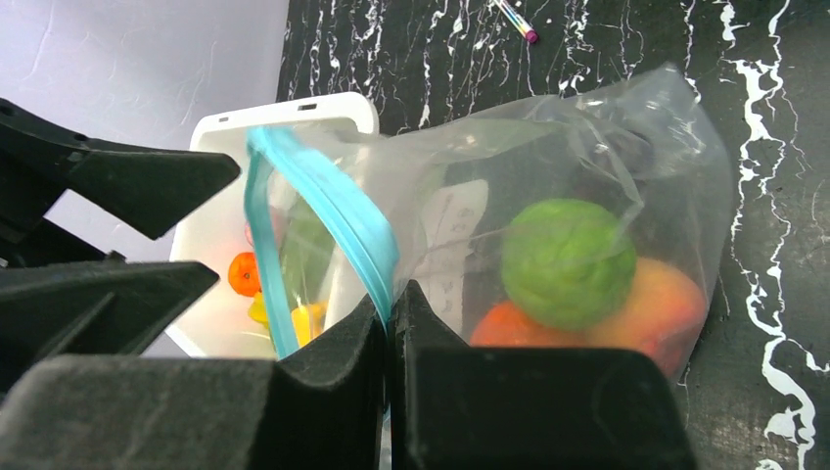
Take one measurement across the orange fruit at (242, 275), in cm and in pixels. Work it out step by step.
Real size ~ 6.5 cm
Edges: (239, 255), (246, 295)
Size in pixels = sqrt((246 - 239)**2 + (295 - 255)**2) = 41 px
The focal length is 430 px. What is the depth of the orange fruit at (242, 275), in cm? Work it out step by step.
Distance = focal length * real size / size in pixels = 430 * 6.5 / 41 = 68.2 cm
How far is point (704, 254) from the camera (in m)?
0.299
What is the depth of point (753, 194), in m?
0.289
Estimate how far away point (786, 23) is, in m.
0.289
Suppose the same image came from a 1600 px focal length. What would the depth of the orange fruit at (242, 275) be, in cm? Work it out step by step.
Distance = focal length * real size / size in pixels = 1600 * 6.5 / 41 = 253.7 cm
